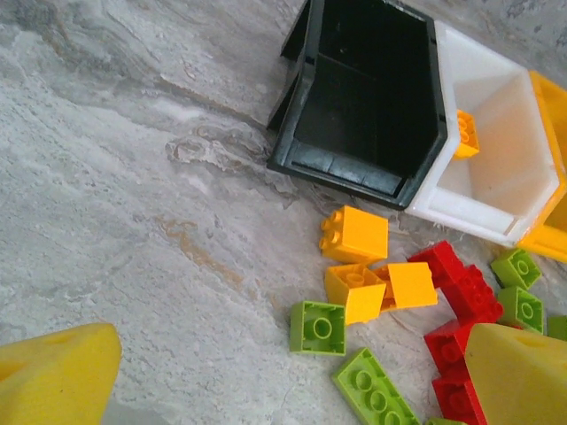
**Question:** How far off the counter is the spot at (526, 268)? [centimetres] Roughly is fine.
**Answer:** 2

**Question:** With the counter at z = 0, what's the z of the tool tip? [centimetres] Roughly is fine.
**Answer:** 14

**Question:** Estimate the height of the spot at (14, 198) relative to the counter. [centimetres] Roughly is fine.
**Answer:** 0

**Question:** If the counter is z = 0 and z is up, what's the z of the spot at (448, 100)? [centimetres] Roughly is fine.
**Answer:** 8

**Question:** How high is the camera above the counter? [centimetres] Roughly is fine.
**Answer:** 23

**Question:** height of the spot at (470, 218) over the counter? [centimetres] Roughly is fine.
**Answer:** 4

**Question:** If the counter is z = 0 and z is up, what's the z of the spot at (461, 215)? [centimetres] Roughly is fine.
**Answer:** 4

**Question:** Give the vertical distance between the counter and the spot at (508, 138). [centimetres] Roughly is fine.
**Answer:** 4

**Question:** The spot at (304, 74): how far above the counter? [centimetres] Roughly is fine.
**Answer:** 8

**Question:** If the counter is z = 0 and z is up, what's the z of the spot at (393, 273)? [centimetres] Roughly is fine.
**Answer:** 3

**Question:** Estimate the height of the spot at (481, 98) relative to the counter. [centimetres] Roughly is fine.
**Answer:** 3

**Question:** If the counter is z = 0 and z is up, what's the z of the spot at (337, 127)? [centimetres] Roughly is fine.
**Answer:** 0

